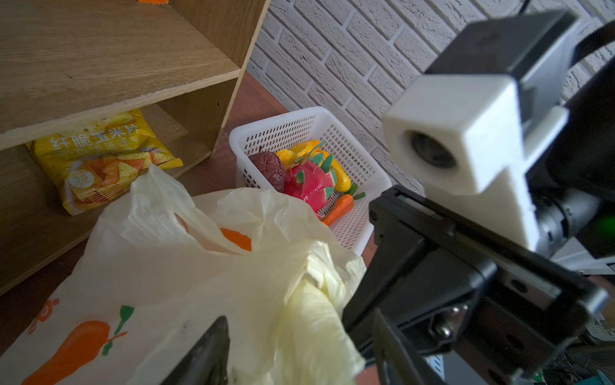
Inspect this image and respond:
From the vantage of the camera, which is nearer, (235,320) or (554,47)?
(554,47)

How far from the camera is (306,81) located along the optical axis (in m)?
0.66

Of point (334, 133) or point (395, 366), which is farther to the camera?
point (334, 133)

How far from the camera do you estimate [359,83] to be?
0.61 m

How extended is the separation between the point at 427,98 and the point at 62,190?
337 millimetres

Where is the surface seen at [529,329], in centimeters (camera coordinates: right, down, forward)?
(9.7, 5.1, 9.2)

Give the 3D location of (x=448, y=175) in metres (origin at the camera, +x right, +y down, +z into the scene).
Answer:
(0.048, -0.008, 0.070)

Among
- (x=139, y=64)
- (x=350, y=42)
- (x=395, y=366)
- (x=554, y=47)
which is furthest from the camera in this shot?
(x=350, y=42)

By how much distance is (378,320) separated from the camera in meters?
0.09

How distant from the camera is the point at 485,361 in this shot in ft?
0.36

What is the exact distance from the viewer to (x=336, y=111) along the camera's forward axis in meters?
0.67

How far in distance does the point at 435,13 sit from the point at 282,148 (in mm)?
437

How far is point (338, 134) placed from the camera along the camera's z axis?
0.57 metres

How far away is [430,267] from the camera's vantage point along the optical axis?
0.332ft

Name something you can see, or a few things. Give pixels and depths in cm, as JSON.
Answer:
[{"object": "yellow snack packet", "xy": [100, 159], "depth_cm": 25.7}, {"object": "white perforated basket", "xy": [282, 127], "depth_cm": 43.0}, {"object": "twisted handle", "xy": [309, 320], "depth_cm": 9.6}]

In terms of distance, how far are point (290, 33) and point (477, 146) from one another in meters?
0.71

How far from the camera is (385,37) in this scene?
534mm

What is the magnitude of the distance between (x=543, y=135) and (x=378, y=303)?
8.6 cm
